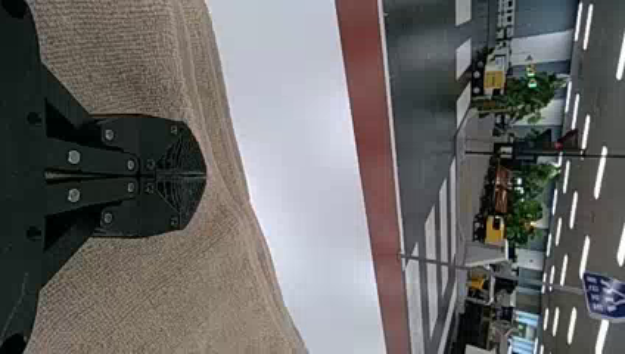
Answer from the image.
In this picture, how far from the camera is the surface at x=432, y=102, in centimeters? Depth: 448.2 centimeters.
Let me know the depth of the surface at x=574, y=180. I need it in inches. Approximately 367.1 inches.
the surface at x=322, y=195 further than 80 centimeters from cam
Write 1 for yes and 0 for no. 0
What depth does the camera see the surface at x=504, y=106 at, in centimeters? Looks like 755.3 centimeters.
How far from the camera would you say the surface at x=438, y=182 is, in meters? It's 5.090 meters away.
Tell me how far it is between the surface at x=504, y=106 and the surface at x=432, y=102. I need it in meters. Around 4.263 meters.
